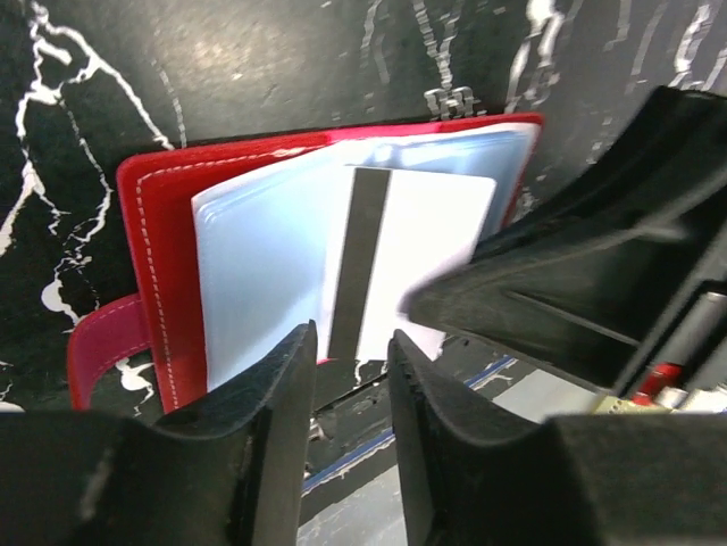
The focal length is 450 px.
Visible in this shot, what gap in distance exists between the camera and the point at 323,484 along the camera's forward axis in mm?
278

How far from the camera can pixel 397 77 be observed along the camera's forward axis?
0.447 feet

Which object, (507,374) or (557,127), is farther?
(507,374)

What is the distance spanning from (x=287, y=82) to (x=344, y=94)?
0.019 meters

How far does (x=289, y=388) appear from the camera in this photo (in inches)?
3.61

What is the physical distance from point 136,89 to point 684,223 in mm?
154

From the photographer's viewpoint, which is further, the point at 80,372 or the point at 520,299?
the point at 520,299

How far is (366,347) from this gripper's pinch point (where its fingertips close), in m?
0.039

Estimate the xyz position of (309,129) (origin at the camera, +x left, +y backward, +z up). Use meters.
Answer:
(0.013, -0.129, 0.042)

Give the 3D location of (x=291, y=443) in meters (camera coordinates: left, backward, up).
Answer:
(0.013, -0.090, -0.034)

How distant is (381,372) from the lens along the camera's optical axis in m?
0.240

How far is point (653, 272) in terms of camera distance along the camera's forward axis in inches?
5.78

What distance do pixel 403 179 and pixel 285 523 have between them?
10.4cm

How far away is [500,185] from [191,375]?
13.8 cm

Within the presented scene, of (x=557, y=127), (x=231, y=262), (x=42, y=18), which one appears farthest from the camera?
(x=557, y=127)

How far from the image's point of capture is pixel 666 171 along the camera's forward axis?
0.446 ft

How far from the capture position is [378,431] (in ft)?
0.956

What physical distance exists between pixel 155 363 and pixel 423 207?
10.0 centimetres

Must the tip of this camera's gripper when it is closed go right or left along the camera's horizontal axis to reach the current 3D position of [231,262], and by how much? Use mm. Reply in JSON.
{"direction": "left", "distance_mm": 34}

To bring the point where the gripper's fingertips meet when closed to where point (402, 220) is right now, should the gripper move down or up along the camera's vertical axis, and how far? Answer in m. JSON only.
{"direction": "up", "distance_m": 0.038}

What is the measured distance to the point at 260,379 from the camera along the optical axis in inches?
3.73

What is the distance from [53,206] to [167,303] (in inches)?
1.52

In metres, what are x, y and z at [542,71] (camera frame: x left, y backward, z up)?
(-0.074, -0.175, 0.081)

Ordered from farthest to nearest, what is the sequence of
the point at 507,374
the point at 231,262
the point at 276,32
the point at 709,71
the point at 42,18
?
the point at 507,374, the point at 709,71, the point at 231,262, the point at 276,32, the point at 42,18

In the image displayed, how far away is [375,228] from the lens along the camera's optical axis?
0.506ft

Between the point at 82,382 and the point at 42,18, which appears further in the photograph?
the point at 82,382

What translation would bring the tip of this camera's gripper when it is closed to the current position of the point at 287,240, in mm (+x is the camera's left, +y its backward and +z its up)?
(19, 9, 30)
